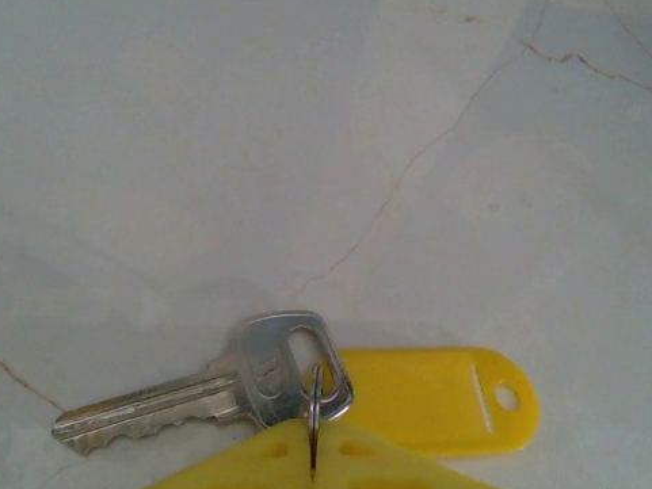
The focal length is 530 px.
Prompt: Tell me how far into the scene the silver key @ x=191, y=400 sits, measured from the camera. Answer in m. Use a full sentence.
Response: In camera coordinates, the silver key @ x=191, y=400 has a depth of 0.096 m.

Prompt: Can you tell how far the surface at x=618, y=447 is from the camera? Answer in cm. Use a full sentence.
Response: The surface at x=618, y=447 lies at roughly 11.3 cm from the camera.

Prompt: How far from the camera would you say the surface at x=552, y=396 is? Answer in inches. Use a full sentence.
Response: The surface at x=552, y=396 has a depth from the camera of 4.6 in.

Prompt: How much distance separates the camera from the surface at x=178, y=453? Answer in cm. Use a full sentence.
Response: The surface at x=178, y=453 sits 9.3 cm from the camera.

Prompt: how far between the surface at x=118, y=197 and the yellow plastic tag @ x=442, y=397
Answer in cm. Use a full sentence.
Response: The vector from the surface at x=118, y=197 to the yellow plastic tag @ x=442, y=397 has a length of 8.2 cm.

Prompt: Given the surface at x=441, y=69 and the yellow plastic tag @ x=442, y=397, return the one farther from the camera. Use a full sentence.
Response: When the surface at x=441, y=69 and the yellow plastic tag @ x=442, y=397 are compared by camera distance, the farther is the surface at x=441, y=69.

